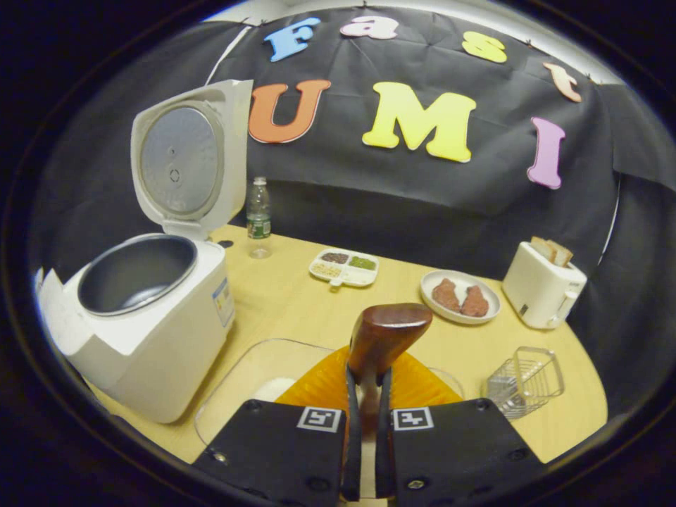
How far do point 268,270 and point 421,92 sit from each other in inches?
31.43

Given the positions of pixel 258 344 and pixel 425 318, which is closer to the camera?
pixel 425 318

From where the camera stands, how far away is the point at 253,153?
2.392 ft

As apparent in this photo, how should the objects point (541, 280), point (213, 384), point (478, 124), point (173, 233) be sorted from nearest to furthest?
point (213, 384) → point (173, 233) → point (541, 280) → point (478, 124)

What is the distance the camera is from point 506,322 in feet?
1.216

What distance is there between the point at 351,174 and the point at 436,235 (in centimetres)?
36.0

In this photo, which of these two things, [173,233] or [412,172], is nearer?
[173,233]

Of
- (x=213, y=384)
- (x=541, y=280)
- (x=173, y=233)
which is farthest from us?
(x=541, y=280)

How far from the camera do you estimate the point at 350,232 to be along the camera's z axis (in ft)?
2.500

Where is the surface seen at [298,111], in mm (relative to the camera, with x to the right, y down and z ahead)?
(-157, -561, 635)

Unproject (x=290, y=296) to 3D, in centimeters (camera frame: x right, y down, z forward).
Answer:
(-9.7, 9.6, 44.2)

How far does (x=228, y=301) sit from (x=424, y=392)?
0.281 m

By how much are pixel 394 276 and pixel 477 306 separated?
22.2cm

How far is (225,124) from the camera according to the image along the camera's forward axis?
0.193 metres

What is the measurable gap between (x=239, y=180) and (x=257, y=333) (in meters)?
0.262

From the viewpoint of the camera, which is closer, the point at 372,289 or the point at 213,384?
the point at 213,384

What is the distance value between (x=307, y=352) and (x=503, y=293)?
0.527 meters

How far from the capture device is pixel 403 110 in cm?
58.1

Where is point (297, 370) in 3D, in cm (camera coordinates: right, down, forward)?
(-6.1, 18.2, 27.2)

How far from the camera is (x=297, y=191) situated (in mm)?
752

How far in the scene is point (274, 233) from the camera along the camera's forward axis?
32.71 inches

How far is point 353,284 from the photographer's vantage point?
487 mm

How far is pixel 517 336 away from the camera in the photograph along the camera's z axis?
324mm
